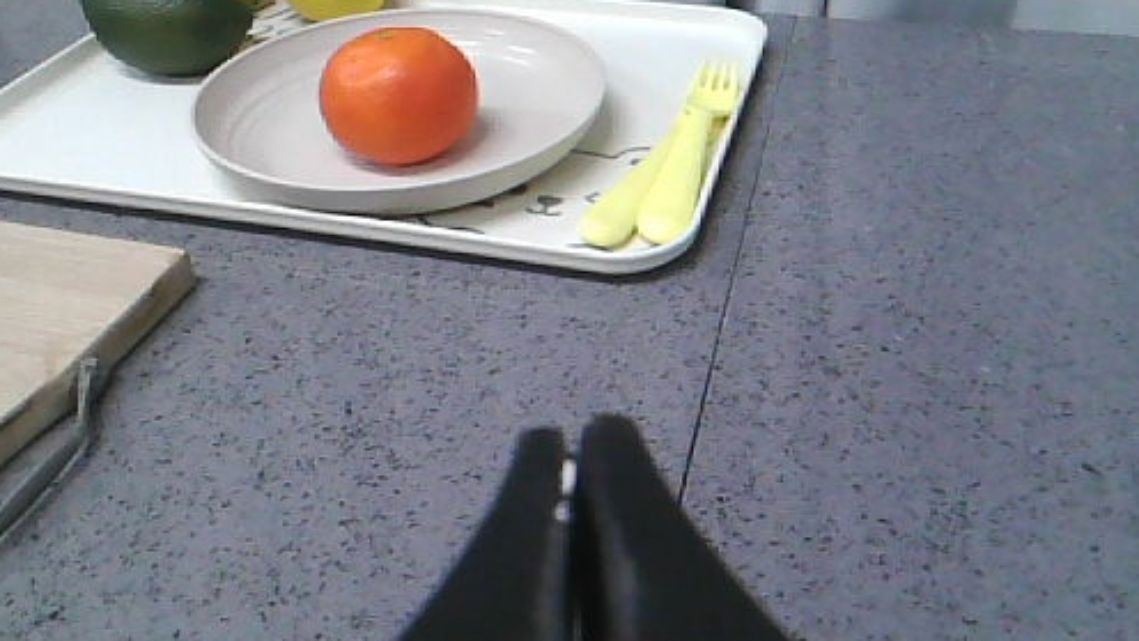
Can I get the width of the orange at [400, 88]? 7.0 cm
